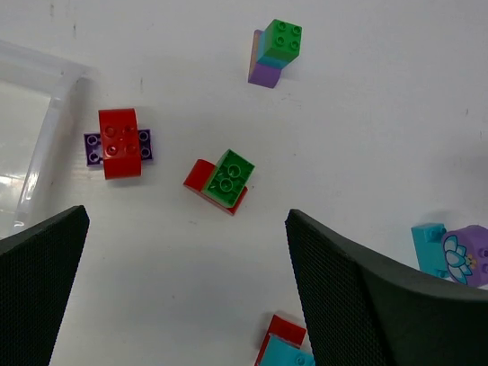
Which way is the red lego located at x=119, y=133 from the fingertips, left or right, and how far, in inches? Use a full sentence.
To be in line with the red lego located at x=119, y=133, the fingertips should slide 2.5in to the left.
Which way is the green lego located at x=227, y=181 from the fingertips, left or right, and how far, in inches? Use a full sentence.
To be in line with the green lego located at x=227, y=181, the fingertips should slide 1.2in to the right.
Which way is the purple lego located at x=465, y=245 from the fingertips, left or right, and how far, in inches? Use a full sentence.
To be in line with the purple lego located at x=465, y=245, the fingertips should slide 11.2in to the right.
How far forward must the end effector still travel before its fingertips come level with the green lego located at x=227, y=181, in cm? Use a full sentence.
The along-axis distance from the fingertips to the green lego located at x=227, y=181 works out to 12.9cm.
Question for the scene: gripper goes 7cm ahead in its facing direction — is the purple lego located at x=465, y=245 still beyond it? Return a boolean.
True
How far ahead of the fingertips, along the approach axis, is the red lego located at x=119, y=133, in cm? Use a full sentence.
Measured along the approach axis, the fingertips are short of the red lego located at x=119, y=133 by 13.7cm.
